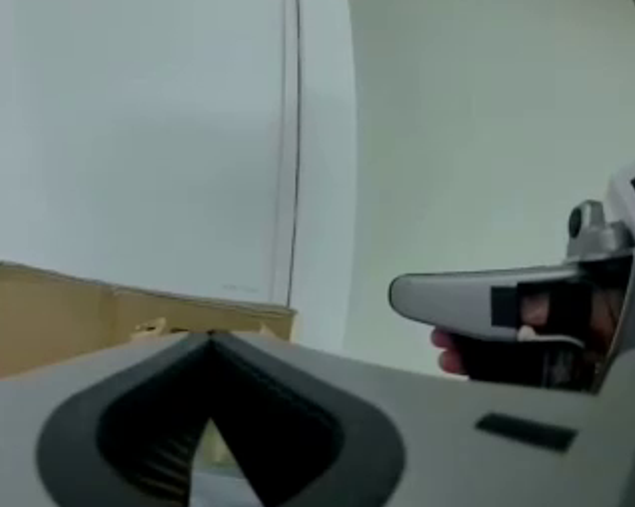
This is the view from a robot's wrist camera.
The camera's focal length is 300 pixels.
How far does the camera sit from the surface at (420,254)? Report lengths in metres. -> ~0.773 metres
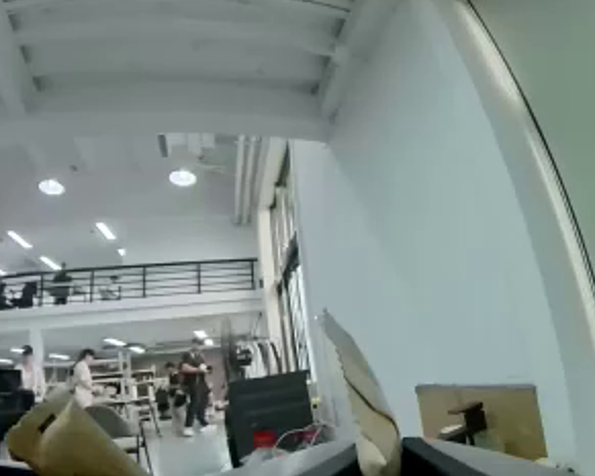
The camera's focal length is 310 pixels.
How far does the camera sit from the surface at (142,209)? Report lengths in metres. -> ~7.254 metres
